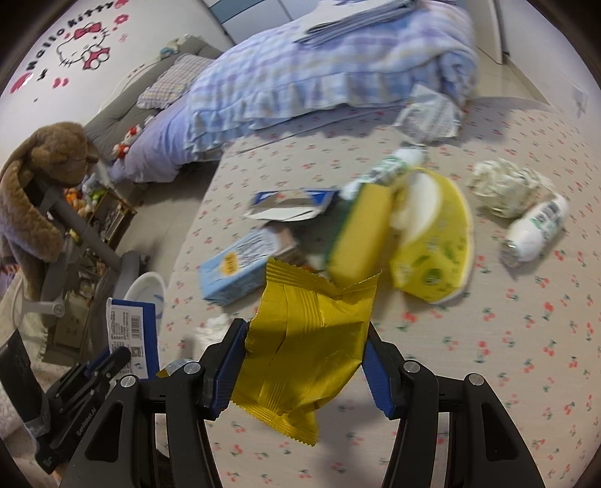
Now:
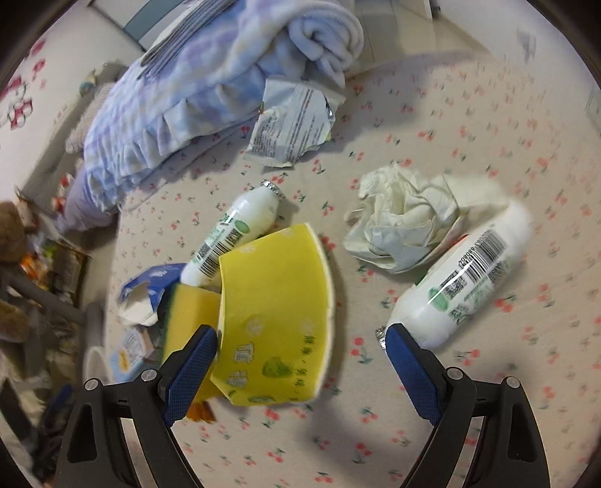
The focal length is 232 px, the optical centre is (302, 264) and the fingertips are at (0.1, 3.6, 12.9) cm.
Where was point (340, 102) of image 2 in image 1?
[462, 114]
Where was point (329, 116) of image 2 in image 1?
[455, 122]
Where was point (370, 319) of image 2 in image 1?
[487, 245]
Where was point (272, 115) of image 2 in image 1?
[417, 107]
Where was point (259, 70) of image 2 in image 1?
[410, 75]
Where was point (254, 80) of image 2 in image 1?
[403, 80]
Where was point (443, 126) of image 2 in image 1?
[520, 148]
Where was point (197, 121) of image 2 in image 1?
[352, 92]
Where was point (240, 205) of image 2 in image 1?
[403, 154]
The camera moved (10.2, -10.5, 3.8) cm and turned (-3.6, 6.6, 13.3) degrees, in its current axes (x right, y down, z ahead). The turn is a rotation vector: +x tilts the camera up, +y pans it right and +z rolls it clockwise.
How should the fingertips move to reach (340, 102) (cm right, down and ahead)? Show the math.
Match in image 1: (462, 114)
Lens distortion: too large to triangulate
Estimated depth ≈ 17.2 cm
Right of the camera ≈ 3.4 cm
Down from the camera ≈ -14.8 cm
Offset = (right, down, depth) - fingertips = (3.4, -14.8, 17.2) - (0.1, 3.6, 12.9) = (3.3, -18.4, 4.3) cm
Would closing now pinch that exact spot? no
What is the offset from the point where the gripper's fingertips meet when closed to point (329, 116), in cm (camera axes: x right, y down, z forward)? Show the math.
Match in image 1: (455, 122)
Lens distortion: too large to triangulate
Estimated depth ≈ 17.6 cm
Right of the camera ≈ 2.4 cm
Down from the camera ≈ -13.2 cm
Offset = (right, down, depth) - fingertips = (2.4, -13.2, 17.6) - (0.1, 3.6, 12.9) = (2.3, -16.8, 4.7) cm
Would closing now pinch that exact spot? no
